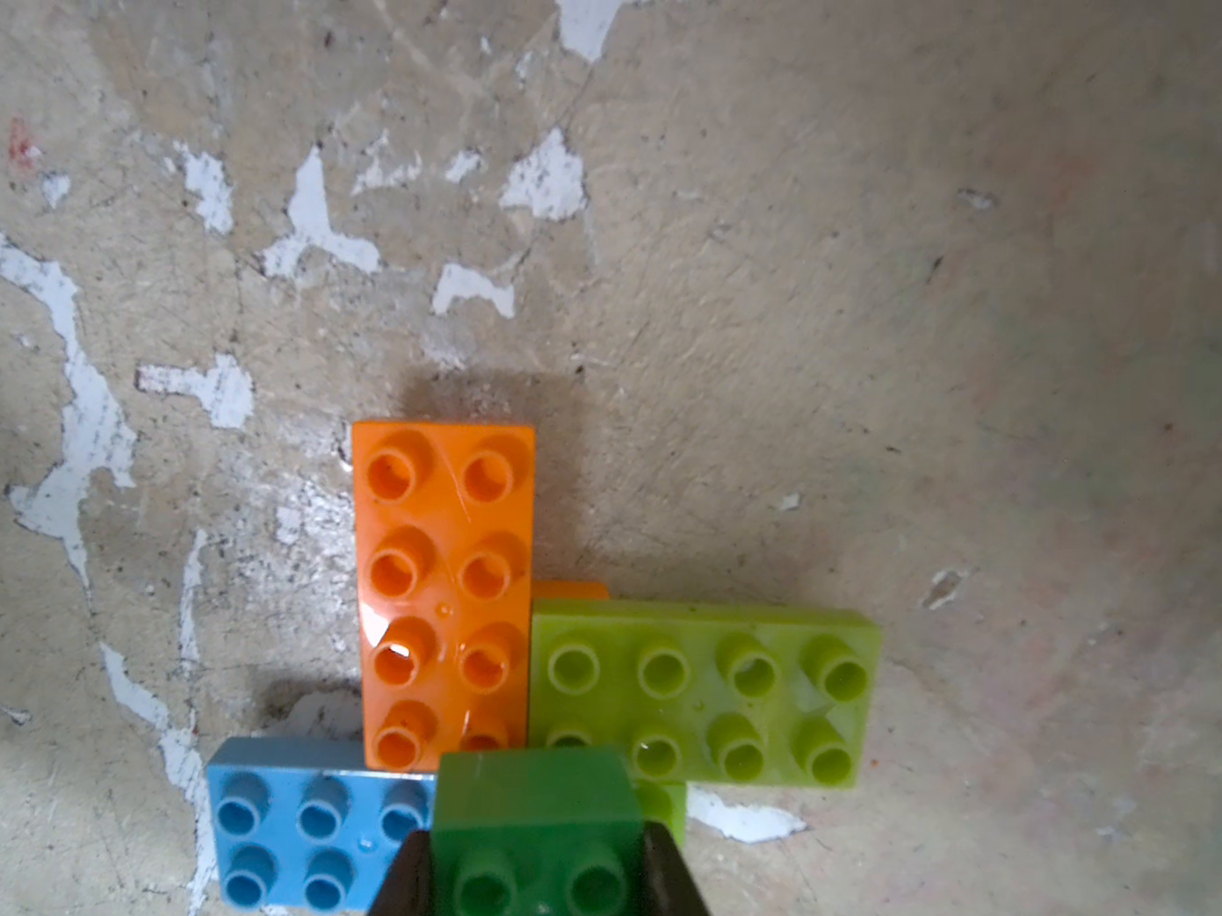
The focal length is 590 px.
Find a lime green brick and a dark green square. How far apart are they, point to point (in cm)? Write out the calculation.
Lime green brick: pixel (697, 695), depth ~ 11.1 cm
Dark green square: pixel (538, 876), depth ~ 8.8 cm
Offset in the image plane ~ 3.6 cm
Depth offset = 11.1 - 8.8 = 2.3 cm
Total distance = sqrt(offset in the image plane**2 + depth offset**2) = sqrt(3.6**2 + 2.3**2) = 4.3 cm
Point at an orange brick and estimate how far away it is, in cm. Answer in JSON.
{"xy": [443, 585], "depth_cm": 10.8}
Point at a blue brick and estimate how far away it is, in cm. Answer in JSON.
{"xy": [305, 840], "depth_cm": 12.1}
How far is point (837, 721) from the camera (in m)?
0.11
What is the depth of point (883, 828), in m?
0.14
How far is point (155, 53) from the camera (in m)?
0.10
